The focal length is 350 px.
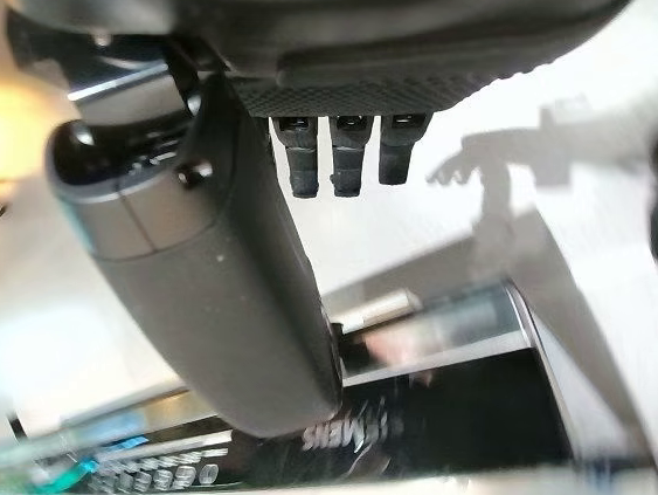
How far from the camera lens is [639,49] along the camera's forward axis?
0.603ft

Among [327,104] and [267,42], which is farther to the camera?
[327,104]

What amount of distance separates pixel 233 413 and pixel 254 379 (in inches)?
0.56

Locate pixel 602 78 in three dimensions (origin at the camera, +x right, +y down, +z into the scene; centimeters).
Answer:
(14.3, -8.8, 19.2)

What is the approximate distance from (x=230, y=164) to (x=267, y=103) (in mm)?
24

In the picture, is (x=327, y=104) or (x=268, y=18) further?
(x=327, y=104)

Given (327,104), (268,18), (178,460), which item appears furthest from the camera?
(178,460)

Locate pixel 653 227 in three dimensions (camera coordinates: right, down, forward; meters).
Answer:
(0.168, -0.010, 0.191)

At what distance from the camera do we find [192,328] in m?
0.062

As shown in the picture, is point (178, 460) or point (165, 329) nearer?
point (165, 329)

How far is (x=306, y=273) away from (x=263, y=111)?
0.116 ft

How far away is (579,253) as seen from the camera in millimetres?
205

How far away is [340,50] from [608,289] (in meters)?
0.220

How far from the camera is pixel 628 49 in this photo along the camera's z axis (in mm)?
186

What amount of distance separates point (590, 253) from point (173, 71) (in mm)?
229

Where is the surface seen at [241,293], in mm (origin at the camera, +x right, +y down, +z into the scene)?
(-15, 8, 60)

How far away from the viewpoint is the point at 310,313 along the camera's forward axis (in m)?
0.076

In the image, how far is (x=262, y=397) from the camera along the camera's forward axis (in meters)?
0.079

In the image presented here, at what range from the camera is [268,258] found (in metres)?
0.062

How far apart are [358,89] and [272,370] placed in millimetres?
59

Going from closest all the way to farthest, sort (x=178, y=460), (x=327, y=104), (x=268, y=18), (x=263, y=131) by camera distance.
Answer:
1. (x=268, y=18)
2. (x=327, y=104)
3. (x=263, y=131)
4. (x=178, y=460)

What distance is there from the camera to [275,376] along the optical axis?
0.076 m

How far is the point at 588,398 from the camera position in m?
0.167
